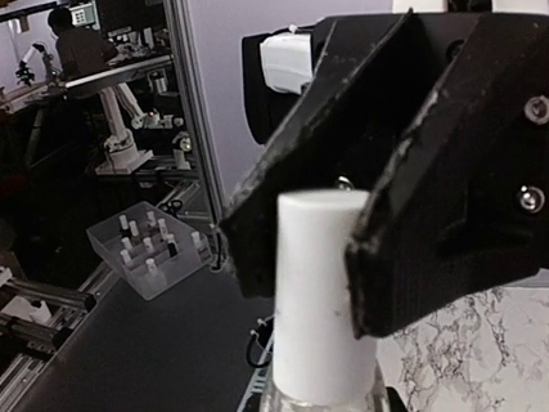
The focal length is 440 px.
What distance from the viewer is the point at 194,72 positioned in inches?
29.84

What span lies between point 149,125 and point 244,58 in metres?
0.925

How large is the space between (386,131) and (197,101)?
28.06 inches

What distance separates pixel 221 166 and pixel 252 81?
405 mm

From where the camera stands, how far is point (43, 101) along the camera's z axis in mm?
3197

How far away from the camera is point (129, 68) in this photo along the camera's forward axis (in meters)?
0.937

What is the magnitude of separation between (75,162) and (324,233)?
3975 millimetres

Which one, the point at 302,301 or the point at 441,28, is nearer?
the point at 302,301

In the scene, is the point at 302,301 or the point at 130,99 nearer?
the point at 302,301

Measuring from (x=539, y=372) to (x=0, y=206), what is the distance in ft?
10.248

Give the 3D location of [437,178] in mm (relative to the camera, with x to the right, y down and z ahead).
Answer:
(23, -4, 61)

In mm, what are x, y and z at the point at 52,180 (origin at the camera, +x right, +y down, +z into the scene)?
(-1832, -187, 3338)

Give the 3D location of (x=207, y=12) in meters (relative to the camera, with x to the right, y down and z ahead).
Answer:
(-0.118, -0.325, 0.698)

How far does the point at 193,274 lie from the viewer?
87.9cm

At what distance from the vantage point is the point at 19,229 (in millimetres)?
2551

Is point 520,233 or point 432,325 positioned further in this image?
point 432,325

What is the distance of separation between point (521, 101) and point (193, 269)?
845 millimetres

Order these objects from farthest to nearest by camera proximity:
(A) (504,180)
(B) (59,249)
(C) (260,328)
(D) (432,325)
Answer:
(B) (59,249)
(C) (260,328)
(D) (432,325)
(A) (504,180)

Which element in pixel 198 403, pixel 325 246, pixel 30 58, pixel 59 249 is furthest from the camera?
pixel 30 58

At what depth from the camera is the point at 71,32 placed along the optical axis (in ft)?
9.435

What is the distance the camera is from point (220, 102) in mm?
775

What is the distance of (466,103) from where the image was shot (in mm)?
65

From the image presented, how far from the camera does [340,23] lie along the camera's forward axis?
106 millimetres
